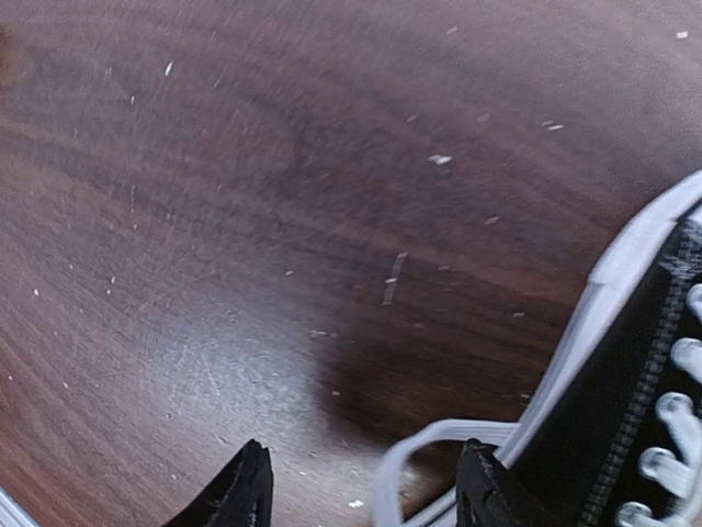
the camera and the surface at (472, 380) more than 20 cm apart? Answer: no
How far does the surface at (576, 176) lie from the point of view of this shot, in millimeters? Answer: Depth: 120 mm.
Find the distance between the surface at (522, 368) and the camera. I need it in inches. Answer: The surface at (522, 368) sits about 4.7 in away.
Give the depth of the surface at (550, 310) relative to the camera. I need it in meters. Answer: 0.119 m from the camera.
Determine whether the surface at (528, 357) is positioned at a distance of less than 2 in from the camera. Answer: no
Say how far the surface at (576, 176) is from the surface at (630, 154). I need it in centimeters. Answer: It's about 3.1 cm.
